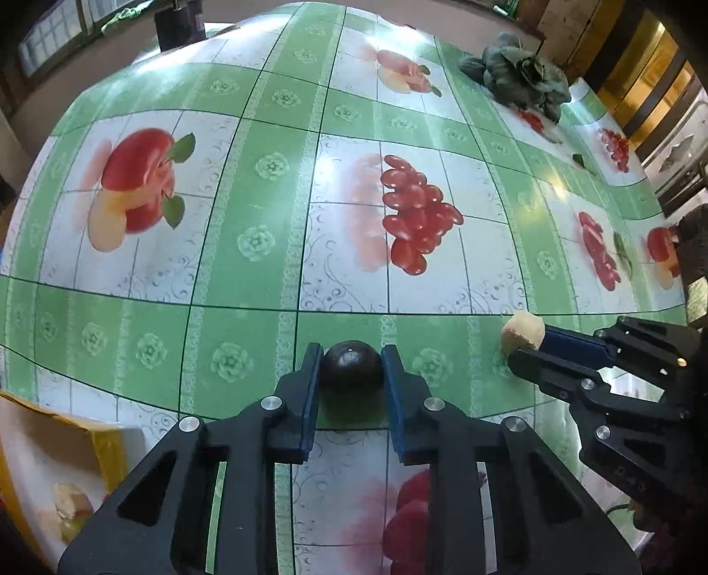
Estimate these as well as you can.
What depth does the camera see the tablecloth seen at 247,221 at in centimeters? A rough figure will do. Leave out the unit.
15
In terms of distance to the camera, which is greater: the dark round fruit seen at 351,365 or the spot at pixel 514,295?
spot at pixel 514,295
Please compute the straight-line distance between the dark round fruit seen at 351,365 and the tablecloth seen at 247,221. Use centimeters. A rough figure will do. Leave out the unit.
10
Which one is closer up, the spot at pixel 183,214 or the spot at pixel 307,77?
spot at pixel 183,214
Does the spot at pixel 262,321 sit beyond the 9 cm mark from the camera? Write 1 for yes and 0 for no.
1
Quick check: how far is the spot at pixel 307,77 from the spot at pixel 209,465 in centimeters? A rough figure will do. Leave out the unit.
27
